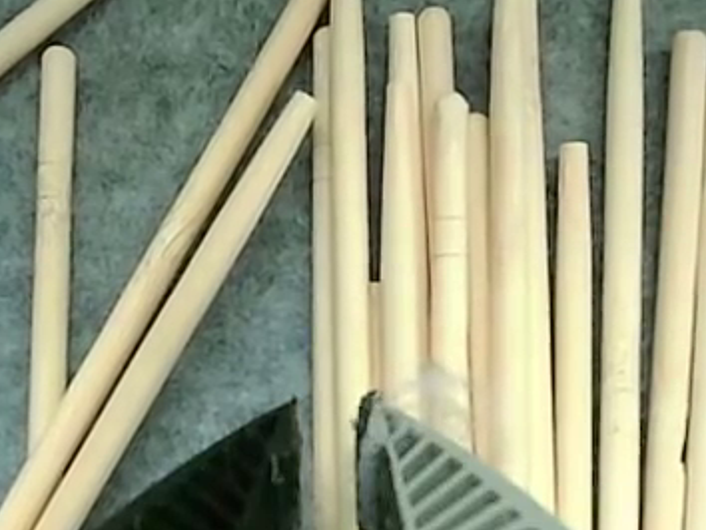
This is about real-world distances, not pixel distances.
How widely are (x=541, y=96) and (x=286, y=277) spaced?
1.92 inches

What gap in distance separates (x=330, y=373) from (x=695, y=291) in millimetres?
56

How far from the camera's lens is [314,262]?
137 millimetres

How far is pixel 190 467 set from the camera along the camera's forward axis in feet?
0.37

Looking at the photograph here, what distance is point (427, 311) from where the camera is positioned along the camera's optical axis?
135 millimetres

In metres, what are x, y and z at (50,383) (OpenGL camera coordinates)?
(-0.046, -0.018, -0.137)

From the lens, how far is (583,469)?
0.13m

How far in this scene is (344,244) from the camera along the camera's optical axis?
13.4 cm

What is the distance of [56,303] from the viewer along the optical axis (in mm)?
139

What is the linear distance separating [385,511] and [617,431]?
4.2 centimetres

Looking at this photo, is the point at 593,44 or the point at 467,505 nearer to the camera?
the point at 467,505

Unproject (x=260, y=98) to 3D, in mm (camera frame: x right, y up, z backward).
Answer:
(-14, 26, -140)

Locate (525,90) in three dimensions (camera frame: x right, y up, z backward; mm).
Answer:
(26, 26, -138)

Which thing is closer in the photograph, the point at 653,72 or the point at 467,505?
the point at 467,505

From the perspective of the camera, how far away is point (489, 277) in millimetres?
134

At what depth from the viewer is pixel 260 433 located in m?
0.12

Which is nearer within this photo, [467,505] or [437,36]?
[467,505]

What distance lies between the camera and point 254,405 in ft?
0.45

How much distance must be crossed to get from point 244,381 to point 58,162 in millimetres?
45

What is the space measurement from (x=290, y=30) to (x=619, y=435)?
79 millimetres

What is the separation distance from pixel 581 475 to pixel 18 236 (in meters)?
0.09
